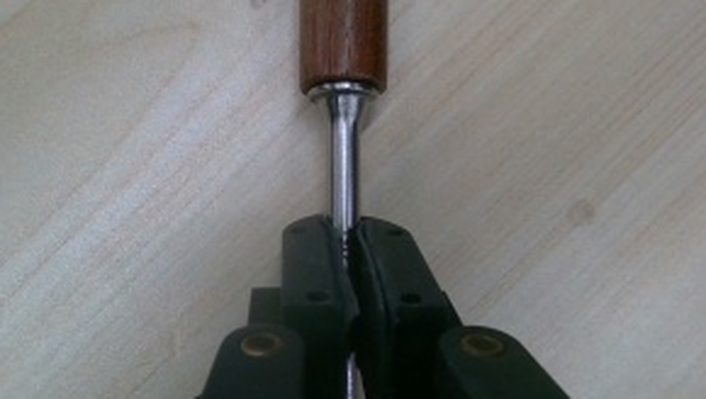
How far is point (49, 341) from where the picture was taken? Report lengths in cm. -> ~10 cm
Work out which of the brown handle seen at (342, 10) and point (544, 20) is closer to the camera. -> The brown handle seen at (342, 10)
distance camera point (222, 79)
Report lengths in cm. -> ~11 cm
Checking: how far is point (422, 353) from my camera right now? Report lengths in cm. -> ~7 cm
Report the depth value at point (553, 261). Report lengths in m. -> ~0.12 m
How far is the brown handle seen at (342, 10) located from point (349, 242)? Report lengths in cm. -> ~4 cm
